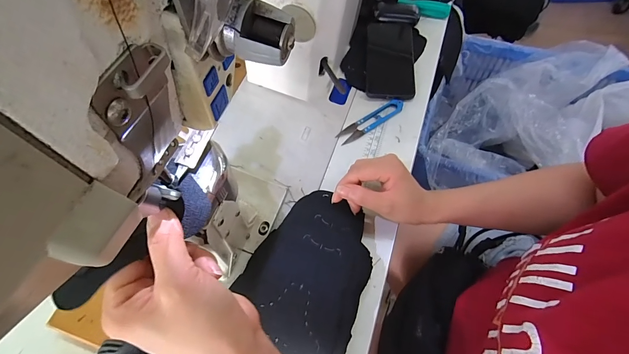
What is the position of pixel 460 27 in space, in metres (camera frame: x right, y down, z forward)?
(0.295, -0.300, 0.614)

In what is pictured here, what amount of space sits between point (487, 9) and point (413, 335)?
1294 mm

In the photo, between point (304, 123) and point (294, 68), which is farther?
point (304, 123)

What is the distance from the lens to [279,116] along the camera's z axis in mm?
472

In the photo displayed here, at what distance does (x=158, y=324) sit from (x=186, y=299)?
0.02m

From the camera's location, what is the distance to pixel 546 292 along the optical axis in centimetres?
23.8

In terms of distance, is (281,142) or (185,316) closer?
(185,316)

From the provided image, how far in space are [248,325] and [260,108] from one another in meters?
0.35

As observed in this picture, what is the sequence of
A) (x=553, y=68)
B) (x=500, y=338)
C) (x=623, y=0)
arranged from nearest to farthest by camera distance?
(x=500, y=338), (x=553, y=68), (x=623, y=0)

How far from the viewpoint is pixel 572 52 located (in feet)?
2.25

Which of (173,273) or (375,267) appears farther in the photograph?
(375,267)

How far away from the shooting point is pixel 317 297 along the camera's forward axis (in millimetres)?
316

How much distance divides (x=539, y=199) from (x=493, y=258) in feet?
0.61

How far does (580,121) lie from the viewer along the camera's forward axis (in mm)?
613

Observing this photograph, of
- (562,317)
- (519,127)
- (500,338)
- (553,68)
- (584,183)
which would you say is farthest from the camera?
(553,68)

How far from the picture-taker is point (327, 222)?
0.36 m

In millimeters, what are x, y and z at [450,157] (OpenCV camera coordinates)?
(252, -35, 565)

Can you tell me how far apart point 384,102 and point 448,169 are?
19.0 centimetres

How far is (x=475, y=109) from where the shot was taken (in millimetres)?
580

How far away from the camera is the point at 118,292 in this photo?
188 millimetres

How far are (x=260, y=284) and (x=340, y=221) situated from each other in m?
0.12

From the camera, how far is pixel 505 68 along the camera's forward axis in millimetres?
841

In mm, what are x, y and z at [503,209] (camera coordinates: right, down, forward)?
(231, 40, 373)
